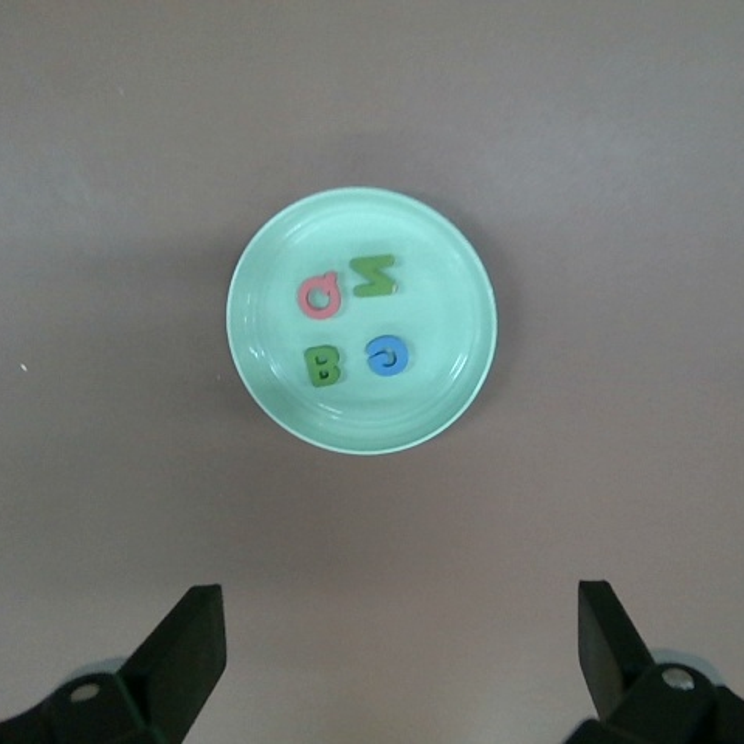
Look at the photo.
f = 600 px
Locate a blue letter with one point.

(388, 355)

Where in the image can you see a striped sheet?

There isn't a striped sheet in this view.

